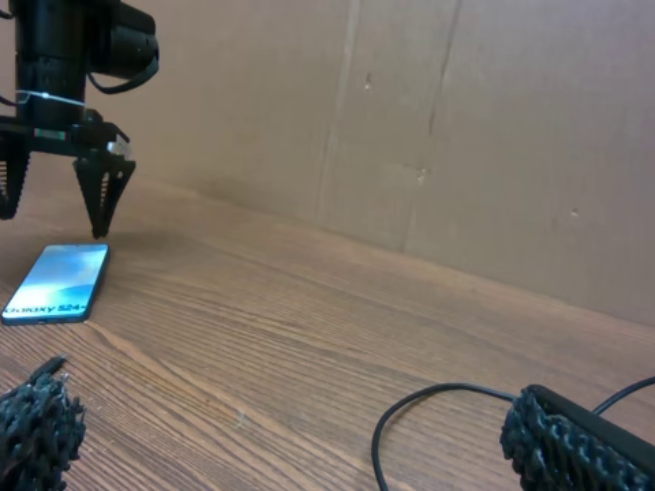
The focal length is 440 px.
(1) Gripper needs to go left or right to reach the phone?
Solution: left
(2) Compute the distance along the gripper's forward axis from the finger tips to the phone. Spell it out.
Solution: thirty centimetres
